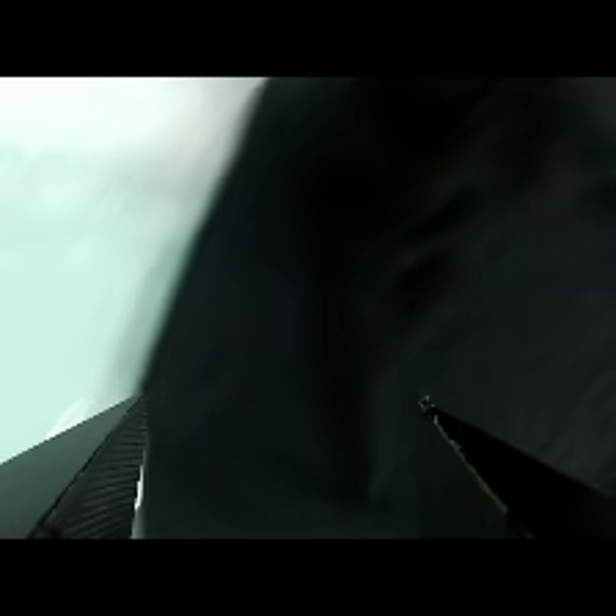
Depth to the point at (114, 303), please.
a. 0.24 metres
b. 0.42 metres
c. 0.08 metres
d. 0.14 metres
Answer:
a
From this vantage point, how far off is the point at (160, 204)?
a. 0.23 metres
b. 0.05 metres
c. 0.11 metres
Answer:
a
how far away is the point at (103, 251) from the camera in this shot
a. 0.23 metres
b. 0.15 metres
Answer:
a
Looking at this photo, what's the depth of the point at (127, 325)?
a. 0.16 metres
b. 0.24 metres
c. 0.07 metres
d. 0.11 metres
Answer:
b
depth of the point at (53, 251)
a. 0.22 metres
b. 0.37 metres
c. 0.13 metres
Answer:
a
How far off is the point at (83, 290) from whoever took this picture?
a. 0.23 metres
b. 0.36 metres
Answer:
a
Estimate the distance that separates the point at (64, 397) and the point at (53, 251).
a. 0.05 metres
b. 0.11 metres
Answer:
a
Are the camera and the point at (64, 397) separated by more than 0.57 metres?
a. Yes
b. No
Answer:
b
